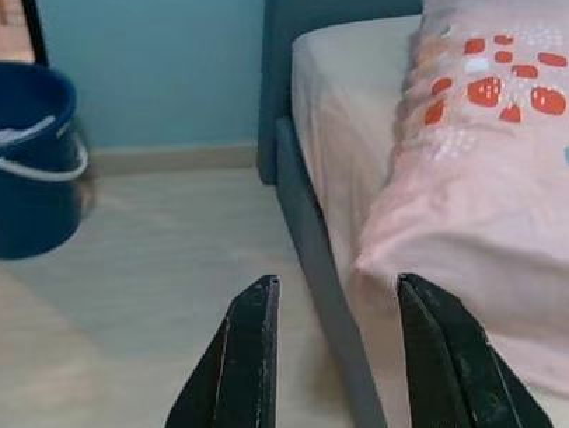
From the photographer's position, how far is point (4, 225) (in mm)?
1034

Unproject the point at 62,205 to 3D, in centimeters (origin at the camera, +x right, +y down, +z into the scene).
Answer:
(-41.8, -1.5, 108.0)

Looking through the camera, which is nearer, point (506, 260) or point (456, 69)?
point (506, 260)

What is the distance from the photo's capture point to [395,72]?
0.891 meters

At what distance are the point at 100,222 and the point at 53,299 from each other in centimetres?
21.3

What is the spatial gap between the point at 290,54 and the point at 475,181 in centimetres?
67.7

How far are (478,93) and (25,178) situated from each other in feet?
2.447

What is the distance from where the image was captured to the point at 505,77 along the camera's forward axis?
0.574 metres

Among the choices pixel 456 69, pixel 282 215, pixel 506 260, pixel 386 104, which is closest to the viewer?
pixel 506 260

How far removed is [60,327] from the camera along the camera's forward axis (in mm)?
1000

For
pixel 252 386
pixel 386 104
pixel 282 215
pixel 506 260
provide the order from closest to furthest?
pixel 252 386
pixel 506 260
pixel 386 104
pixel 282 215

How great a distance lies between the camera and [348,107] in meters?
0.822

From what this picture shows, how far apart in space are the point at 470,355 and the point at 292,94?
98.7 cm

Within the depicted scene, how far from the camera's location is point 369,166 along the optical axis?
0.732 m

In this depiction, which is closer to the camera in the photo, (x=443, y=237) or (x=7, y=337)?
(x=443, y=237)

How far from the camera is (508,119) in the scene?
1.754 feet

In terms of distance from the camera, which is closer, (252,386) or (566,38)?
(252,386)

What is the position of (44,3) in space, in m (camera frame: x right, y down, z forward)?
(-0.425, -0.372, 1.020)

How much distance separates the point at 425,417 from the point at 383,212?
0.424 m

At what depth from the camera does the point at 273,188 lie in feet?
4.329

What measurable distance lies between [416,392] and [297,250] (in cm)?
103.4

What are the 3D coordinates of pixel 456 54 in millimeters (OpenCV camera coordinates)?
(189, -175, 634)

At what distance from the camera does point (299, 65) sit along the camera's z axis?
97.7 centimetres
